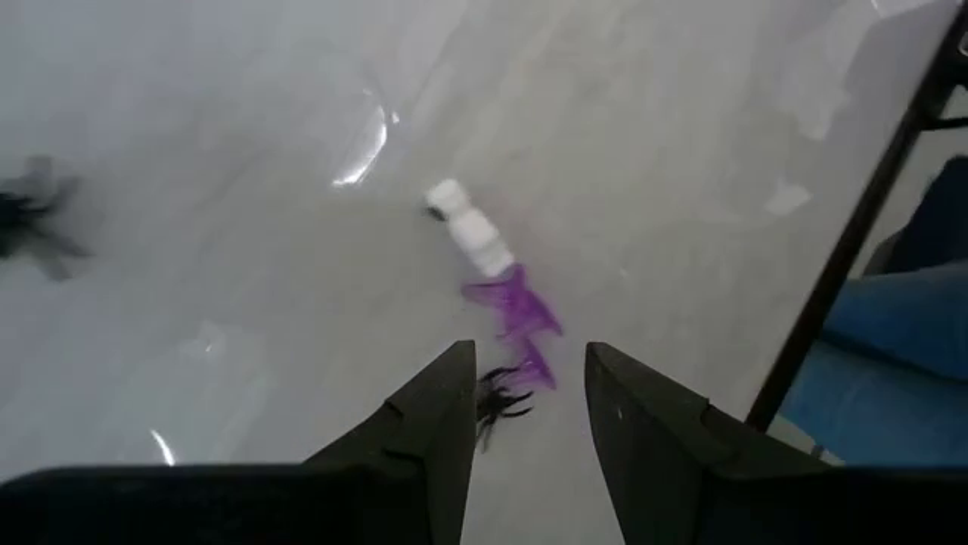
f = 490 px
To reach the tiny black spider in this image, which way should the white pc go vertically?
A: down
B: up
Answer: A
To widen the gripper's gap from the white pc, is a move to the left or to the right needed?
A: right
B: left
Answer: A
